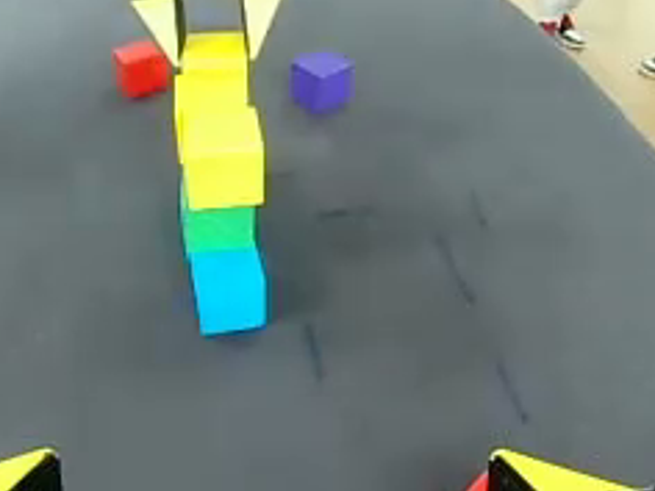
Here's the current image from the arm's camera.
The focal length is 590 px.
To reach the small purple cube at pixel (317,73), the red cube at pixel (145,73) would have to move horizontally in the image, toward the right.
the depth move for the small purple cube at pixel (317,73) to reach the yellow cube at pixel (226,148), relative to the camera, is closer
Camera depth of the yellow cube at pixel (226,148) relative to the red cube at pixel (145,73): closer.
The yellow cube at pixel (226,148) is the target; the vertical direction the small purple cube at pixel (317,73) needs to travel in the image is down.
